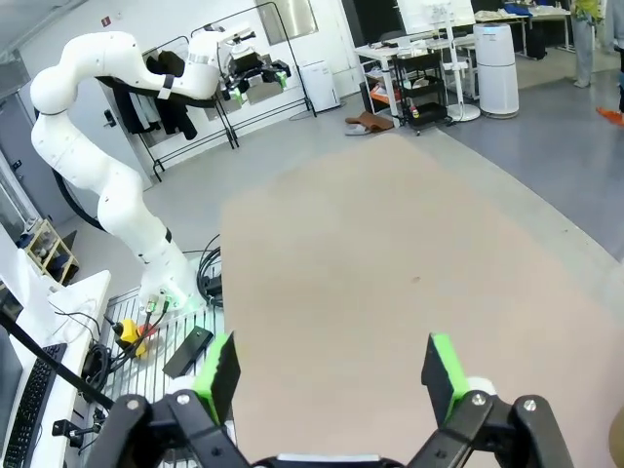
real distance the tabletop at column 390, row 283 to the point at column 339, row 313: 10.3 cm.
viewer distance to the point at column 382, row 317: 54.6 cm.
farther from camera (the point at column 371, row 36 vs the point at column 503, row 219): The point at column 371, row 36.
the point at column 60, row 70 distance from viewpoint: 54.0 cm.
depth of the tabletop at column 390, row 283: 59.5 cm.
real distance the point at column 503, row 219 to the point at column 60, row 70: 97.6 cm.
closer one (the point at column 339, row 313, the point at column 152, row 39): The point at column 339, row 313.
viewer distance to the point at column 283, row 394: 49.0 cm.
